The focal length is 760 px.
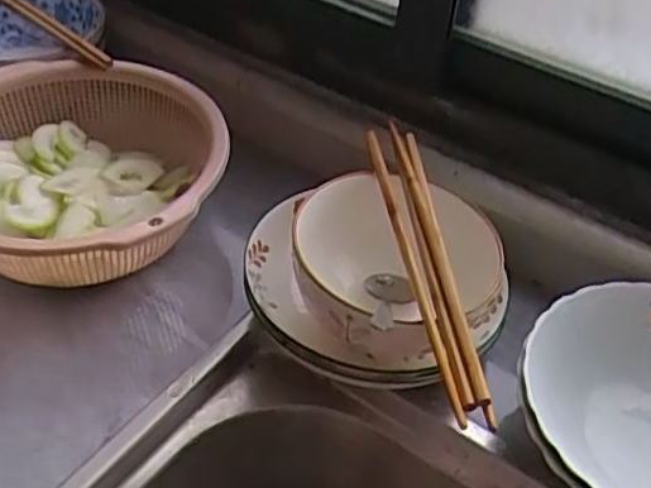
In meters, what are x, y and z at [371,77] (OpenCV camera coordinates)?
(0.036, -0.132, 0.603)

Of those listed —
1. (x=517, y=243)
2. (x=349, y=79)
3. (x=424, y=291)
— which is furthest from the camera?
(x=349, y=79)

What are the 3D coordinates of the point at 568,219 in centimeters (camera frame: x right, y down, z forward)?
(16.9, -1.7, 53.3)

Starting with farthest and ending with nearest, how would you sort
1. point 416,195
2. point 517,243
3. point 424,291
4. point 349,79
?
1. point 349,79
2. point 517,243
3. point 416,195
4. point 424,291

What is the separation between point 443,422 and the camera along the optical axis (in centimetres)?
48.3

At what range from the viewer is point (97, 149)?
2.016 ft

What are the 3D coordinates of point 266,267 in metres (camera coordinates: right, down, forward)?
(-0.041, 0.016, 0.519)

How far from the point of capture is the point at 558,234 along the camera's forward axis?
53.0cm

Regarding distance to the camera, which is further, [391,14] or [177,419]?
[391,14]

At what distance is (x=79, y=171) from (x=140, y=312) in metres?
0.123

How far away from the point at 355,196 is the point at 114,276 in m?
0.175

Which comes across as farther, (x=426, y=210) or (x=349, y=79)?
(x=349, y=79)

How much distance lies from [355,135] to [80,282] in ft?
0.838

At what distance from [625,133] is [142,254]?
1.085 feet

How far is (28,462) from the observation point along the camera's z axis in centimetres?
45.1

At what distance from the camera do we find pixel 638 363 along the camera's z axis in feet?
1.677

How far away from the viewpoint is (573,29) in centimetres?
51.9

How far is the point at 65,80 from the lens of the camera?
625mm

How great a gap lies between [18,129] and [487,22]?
0.365 m

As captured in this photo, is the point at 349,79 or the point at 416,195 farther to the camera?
the point at 349,79

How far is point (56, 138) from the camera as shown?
23.37 inches

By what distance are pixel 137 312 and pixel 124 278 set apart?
27 millimetres

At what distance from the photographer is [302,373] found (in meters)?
0.524
